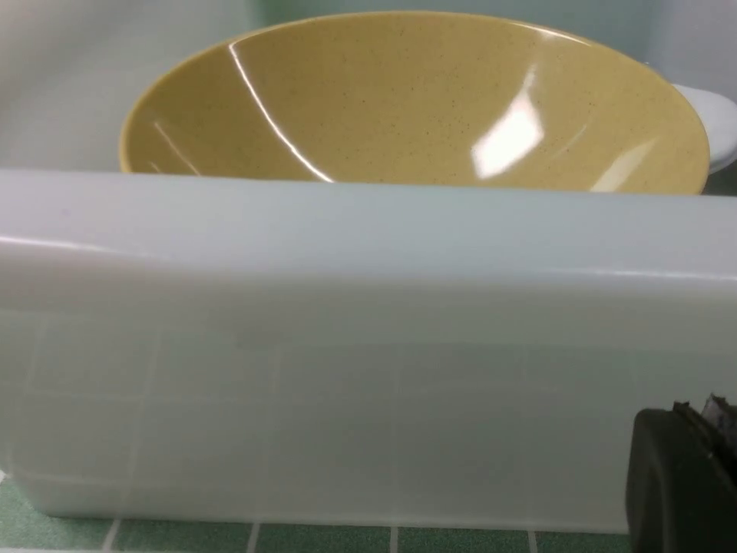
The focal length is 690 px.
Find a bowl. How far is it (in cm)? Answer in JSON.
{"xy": [412, 107], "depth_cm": 35.3}
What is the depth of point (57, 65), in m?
0.281
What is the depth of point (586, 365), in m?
0.152
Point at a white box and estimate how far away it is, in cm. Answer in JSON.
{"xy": [427, 322], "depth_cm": 13.4}
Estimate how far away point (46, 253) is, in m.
0.130
